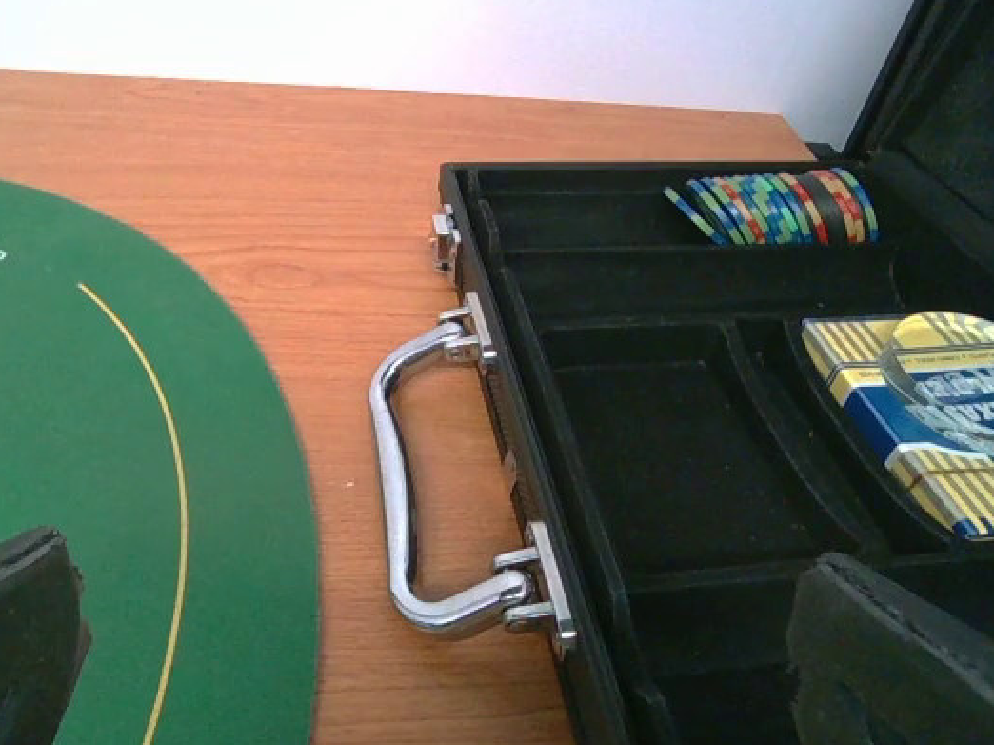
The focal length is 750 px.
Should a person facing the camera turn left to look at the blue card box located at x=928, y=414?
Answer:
yes
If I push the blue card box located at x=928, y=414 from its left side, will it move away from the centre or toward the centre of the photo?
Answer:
away from the centre
